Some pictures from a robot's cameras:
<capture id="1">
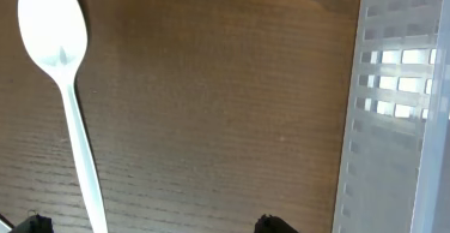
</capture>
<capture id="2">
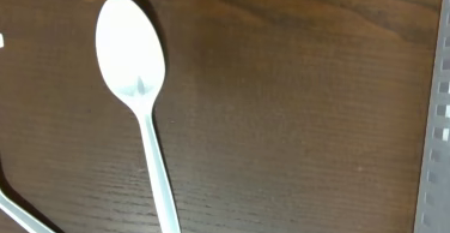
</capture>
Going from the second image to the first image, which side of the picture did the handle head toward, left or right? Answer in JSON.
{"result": "left"}
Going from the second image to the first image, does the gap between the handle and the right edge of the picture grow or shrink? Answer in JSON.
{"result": "grow"}
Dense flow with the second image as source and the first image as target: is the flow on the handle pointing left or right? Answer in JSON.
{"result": "left"}
